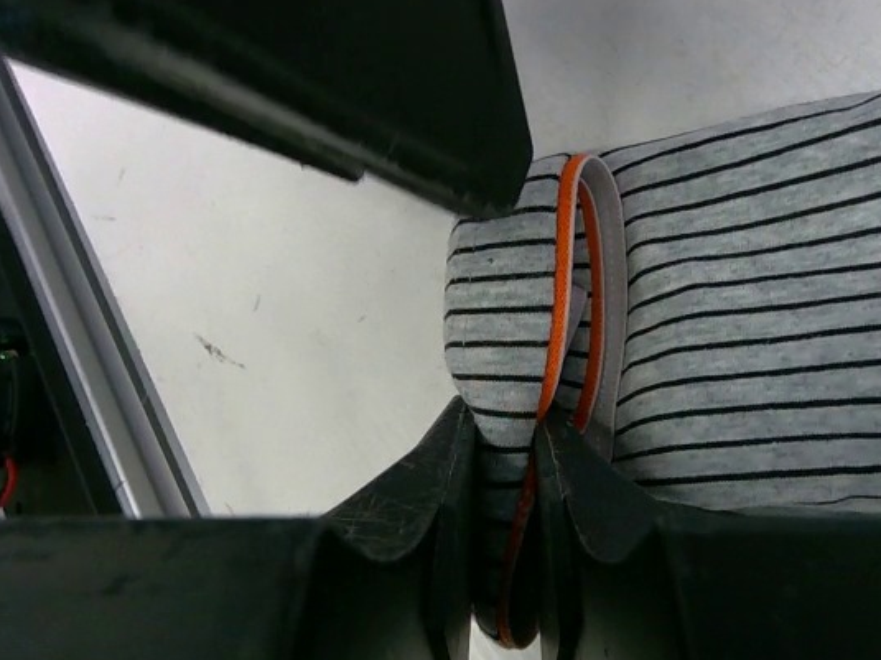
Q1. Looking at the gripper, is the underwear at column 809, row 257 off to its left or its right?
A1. Right.

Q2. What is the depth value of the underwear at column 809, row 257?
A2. 12.4 cm.

